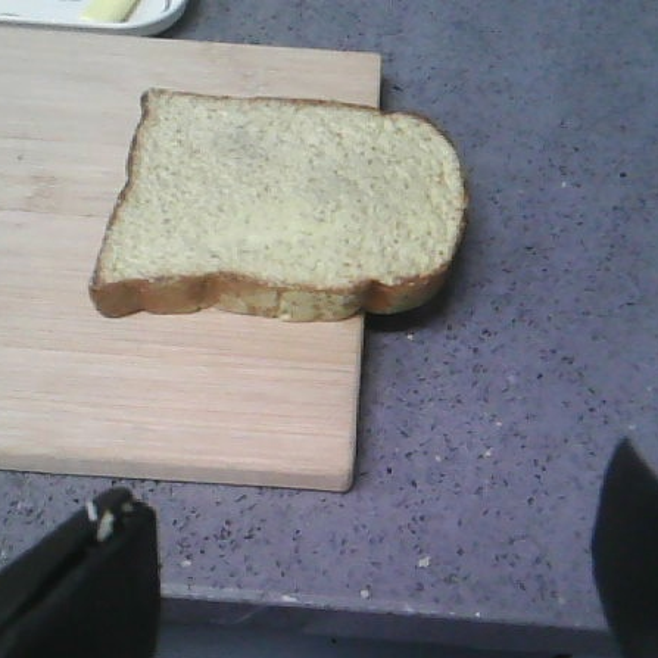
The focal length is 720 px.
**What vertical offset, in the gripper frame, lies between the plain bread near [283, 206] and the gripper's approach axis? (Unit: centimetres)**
Moving 1.7 centimetres up aligns it.

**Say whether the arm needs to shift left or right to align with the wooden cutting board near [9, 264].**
My answer: left.

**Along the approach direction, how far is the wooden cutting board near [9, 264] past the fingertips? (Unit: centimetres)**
18.4 centimetres from the fingertips.

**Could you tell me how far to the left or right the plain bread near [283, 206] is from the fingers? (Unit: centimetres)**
Maybe 3.4 centimetres left.

